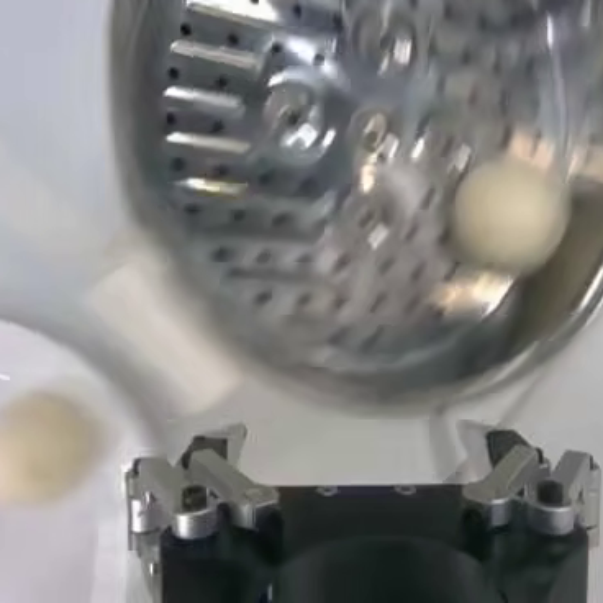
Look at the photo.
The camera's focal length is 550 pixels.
how wide would u say the baozi is
=> Looks like 6.8 cm.
How far away does the baozi sit from the point where this was shot?
=> Maybe 31.7 cm.
how far away is the baozi at [512, 213] from the steamer at [294, 197]
=> Roughly 12.7 cm.
